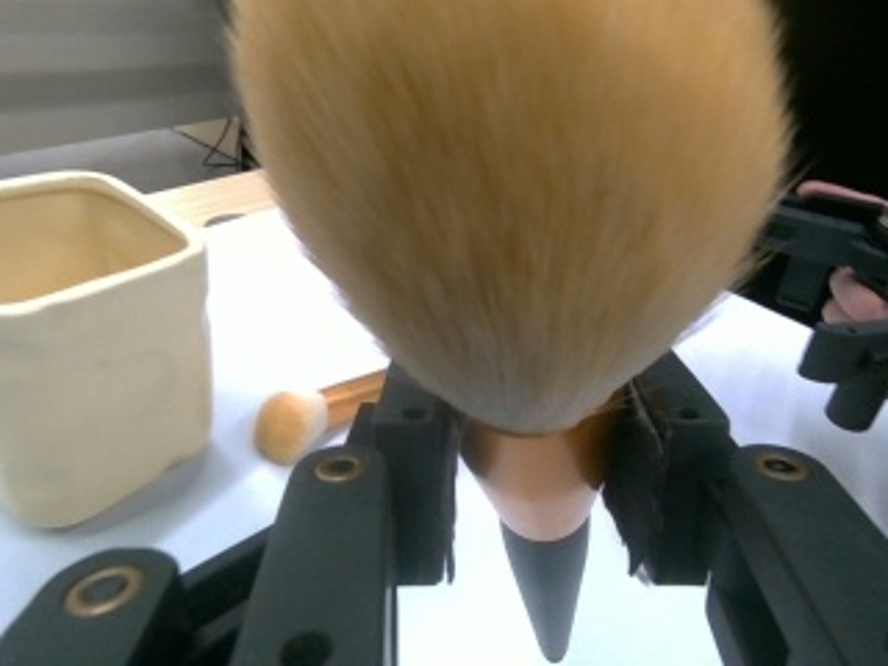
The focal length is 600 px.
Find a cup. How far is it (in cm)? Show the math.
Position in the image: (45, 276)
Edges: (28, 179), (84, 518)
Size in the image = √((84 - 28)² + (518 - 179)²) = 344 px
True size ≈ 13.2 cm
Distance = focal length × true size / size in the image = 600 × 13.2 / 344 = 23.0 cm
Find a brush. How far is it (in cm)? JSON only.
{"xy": [520, 151], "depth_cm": 5.0}
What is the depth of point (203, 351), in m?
0.241
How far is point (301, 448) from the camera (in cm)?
28.3
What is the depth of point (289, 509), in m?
0.064
